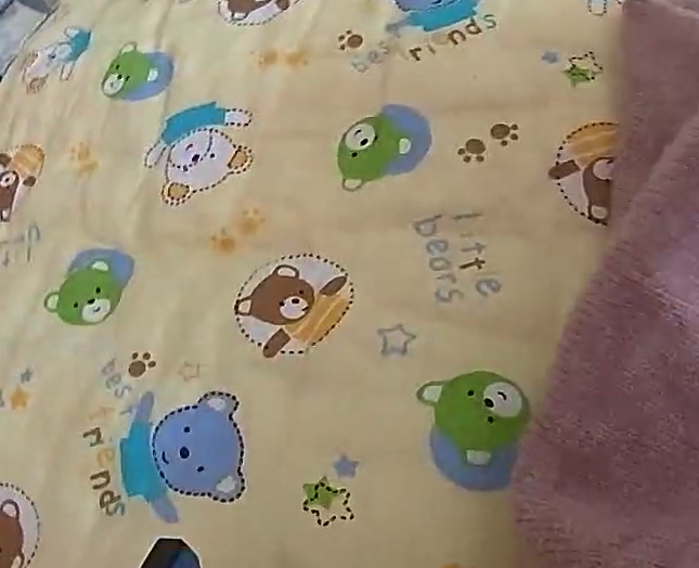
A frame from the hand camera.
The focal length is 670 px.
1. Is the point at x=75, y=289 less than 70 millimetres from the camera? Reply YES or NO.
NO
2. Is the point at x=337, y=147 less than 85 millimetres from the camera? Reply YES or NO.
NO
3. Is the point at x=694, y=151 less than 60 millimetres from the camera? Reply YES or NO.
NO
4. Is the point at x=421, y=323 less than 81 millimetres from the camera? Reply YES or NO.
NO
